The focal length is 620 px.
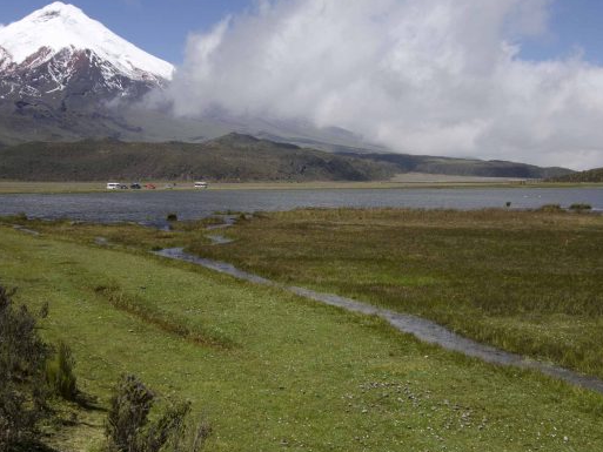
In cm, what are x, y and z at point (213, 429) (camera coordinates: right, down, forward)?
(-187, 433, 1273)

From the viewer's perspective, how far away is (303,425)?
13.2 metres

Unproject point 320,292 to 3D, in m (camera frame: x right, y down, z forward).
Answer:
(0.96, 3.63, 32.24)

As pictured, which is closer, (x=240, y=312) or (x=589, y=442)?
(x=589, y=442)

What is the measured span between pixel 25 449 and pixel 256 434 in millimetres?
4596

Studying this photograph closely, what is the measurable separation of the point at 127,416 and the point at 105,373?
6.43m

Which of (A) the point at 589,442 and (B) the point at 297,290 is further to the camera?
(B) the point at 297,290

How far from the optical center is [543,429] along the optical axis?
13.9 m

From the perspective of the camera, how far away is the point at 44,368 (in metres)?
13.8

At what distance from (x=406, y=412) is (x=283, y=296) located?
49.5ft

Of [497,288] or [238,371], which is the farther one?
[497,288]

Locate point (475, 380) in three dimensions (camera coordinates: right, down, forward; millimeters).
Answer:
(4881, 4428, 17261)

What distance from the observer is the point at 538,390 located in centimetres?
1677

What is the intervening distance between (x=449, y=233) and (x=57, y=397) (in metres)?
55.3

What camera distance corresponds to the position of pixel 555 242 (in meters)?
54.7

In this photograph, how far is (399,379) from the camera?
55.2 feet

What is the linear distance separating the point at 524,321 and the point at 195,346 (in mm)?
14269

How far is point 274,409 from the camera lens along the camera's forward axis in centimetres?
1413

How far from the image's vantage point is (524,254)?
47383mm

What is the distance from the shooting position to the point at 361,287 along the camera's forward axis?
33342 millimetres

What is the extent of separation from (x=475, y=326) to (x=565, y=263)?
816 inches

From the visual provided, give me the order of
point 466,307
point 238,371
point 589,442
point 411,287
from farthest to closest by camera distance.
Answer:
point 411,287 → point 466,307 → point 238,371 → point 589,442

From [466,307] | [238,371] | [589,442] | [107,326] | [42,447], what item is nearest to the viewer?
[42,447]
